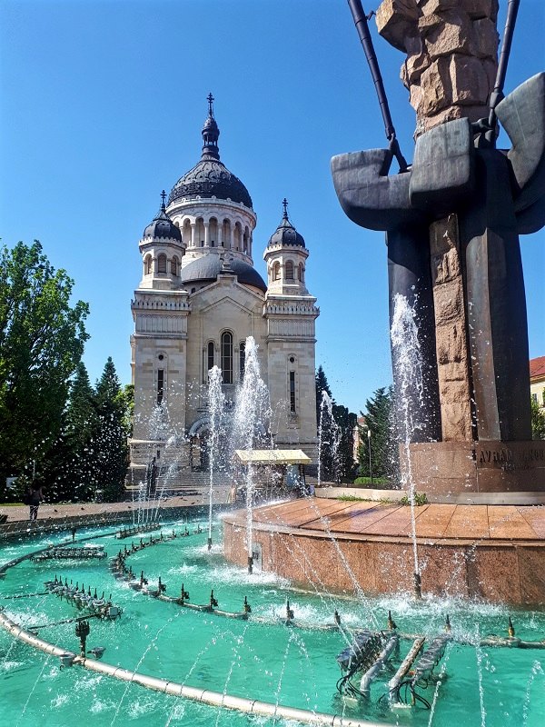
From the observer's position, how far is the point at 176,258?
1633 inches

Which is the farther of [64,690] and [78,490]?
[78,490]

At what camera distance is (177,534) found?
1418 centimetres

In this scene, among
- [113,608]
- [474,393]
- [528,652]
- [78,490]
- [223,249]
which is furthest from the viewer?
[223,249]

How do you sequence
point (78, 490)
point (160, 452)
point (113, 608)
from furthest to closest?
point (160, 452), point (78, 490), point (113, 608)

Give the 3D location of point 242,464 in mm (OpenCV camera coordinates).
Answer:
(-1546, 5303, 30625)

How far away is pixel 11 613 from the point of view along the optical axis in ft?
22.7

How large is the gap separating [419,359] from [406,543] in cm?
412

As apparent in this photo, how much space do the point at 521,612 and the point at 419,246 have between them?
20.2 ft

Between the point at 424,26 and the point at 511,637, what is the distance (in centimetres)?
948

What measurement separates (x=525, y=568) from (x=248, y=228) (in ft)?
158

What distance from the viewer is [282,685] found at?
4531 mm

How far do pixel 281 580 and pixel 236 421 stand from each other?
3123 cm

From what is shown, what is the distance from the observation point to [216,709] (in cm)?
398

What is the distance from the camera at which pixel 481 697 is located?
167 inches

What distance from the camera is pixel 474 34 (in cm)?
974

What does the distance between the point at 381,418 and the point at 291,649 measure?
114 ft

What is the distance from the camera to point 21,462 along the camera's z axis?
23719mm

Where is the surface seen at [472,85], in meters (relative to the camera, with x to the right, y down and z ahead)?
(3.27, -4.54, 9.56)

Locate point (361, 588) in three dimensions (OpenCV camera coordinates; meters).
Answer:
(1.00, 2.54, 6.62)

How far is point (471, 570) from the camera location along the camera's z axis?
19.9 feet

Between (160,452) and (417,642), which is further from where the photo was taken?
(160,452)

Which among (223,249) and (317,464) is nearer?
(317,464)
